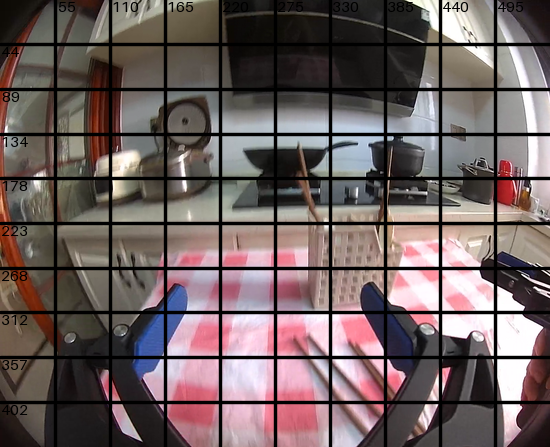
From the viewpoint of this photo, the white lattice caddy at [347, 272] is 297 millimetres away.
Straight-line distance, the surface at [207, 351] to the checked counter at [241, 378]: 66 millimetres.
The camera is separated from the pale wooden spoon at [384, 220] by 327 millimetres.
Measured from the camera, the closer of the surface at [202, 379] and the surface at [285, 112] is the surface at [202, 379].
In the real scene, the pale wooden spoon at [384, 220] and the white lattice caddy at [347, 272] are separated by 116 millimetres, point to point.
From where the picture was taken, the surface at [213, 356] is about 242 millimetres away.
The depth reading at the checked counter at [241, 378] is 211 millimetres.
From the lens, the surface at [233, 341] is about 269 millimetres away.
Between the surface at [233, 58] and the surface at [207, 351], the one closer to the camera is the surface at [207, 351].
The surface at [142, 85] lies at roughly 835 millimetres from the camera.
